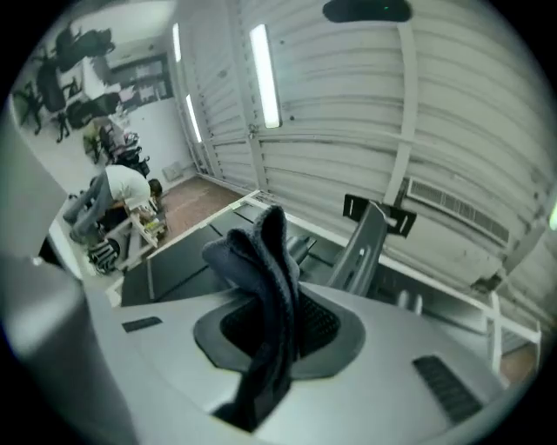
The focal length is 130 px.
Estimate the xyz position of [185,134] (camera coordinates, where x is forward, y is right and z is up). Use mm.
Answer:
(3291, -3145, 2802)

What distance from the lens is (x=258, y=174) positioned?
228.7 cm

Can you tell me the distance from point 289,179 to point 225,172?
7.609 ft

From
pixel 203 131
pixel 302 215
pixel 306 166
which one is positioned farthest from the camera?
pixel 203 131

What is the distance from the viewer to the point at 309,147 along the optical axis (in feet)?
5.000

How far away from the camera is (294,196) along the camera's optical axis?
216.7 cm

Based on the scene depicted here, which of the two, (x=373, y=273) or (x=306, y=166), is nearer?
(x=373, y=273)

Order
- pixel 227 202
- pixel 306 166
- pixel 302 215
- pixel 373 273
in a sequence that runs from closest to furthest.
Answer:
pixel 373 273 → pixel 306 166 → pixel 302 215 → pixel 227 202

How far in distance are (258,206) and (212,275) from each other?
0.672 metres

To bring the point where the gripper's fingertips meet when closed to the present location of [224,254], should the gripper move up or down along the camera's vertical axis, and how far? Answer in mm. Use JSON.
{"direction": "up", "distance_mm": 30}

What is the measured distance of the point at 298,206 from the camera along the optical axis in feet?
6.791

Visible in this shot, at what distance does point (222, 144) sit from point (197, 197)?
56.51 inches

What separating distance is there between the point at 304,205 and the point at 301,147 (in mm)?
881

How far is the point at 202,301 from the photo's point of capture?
0.060 meters

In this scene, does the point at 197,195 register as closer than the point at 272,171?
No

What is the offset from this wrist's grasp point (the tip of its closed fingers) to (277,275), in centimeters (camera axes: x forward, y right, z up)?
(-3.4, 0.4, 2.0)

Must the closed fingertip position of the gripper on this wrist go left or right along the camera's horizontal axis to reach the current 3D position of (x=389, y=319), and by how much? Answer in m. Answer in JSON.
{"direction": "right", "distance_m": 0.059}

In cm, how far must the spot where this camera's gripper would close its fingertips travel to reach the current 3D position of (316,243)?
35.9

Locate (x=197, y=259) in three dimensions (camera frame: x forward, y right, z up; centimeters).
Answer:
(40.1, -29.4, -13.8)

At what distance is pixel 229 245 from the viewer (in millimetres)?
81

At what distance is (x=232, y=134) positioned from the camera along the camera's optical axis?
2325 mm

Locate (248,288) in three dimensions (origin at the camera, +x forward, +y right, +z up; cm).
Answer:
(7.8, -2.2, -4.5)

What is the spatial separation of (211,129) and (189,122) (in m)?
1.249

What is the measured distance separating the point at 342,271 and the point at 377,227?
17.1 centimetres

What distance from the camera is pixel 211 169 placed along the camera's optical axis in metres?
3.786

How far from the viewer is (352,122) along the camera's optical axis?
3.451 feet

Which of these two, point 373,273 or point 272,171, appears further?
point 272,171
